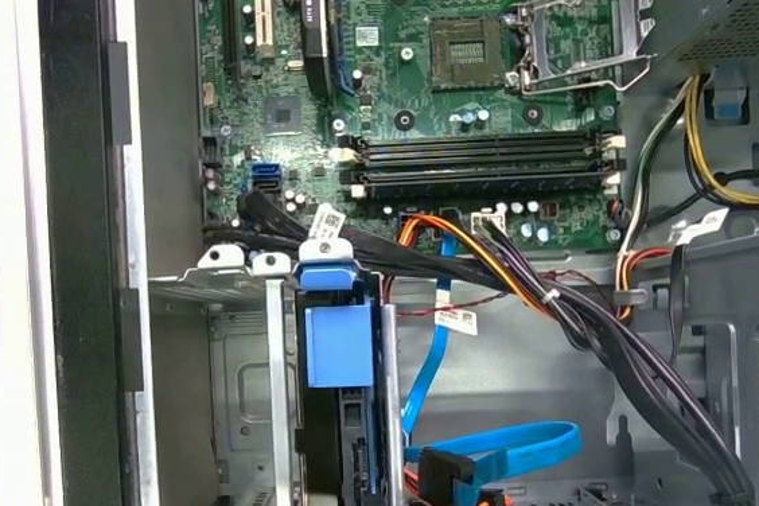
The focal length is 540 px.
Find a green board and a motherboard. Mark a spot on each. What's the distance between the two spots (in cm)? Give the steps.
Green board: at (389, 39), depth: about 31.4 cm
Motherboard: at (382, 111), depth: about 31.4 cm
Difference across the image: about 4.3 cm
Depth difference = 31.4 - 31.4 = 0.0 cm
Total distance = sqrt(difference across the image^2 + depth difference^2) = sqrt(4.3^2 + 0.0^2) = 4.3 cm
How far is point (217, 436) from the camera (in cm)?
32.7
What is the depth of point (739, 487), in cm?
19.5
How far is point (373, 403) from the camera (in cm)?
18.1
